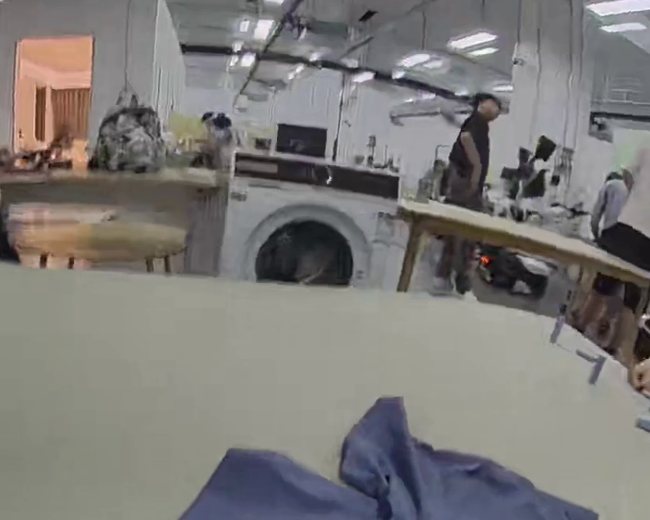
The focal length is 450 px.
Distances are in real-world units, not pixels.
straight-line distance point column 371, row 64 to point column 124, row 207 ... 7845 mm
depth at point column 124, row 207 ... 1518 mm
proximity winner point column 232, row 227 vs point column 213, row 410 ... point column 213, row 410
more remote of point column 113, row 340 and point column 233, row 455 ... point column 113, row 340
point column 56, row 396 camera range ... 419 mm
